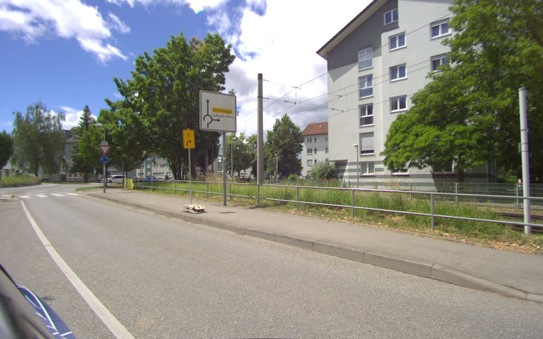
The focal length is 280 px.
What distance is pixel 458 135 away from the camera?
15846 millimetres

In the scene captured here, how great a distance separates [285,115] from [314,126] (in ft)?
49.9

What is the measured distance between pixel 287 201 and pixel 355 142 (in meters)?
20.1

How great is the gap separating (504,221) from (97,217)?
11.4 metres

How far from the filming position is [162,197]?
16.2m

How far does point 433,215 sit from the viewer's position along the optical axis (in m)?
6.41

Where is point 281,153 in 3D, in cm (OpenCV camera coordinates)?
(257, -268, 5138)

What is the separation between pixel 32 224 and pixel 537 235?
13301mm

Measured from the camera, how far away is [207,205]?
11475 mm

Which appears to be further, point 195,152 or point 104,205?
point 195,152

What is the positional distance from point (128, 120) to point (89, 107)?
44341 mm

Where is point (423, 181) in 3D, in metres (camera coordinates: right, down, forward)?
(12.86, 1.03, 23.17)

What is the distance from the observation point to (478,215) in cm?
660

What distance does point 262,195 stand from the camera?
40.5ft

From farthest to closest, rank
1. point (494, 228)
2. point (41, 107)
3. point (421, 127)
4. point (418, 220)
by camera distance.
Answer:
1. point (41, 107)
2. point (421, 127)
3. point (418, 220)
4. point (494, 228)

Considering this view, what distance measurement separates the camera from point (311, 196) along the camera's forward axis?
9.83 meters

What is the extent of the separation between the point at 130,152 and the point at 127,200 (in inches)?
443

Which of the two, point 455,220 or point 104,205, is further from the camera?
point 104,205

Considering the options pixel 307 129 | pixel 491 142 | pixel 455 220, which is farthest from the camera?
pixel 307 129

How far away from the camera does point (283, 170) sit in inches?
2012

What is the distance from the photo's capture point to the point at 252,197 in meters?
11.0

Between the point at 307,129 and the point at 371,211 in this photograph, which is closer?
the point at 371,211

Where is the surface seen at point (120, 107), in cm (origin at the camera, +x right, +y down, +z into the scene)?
(-1451, -587, 2796)
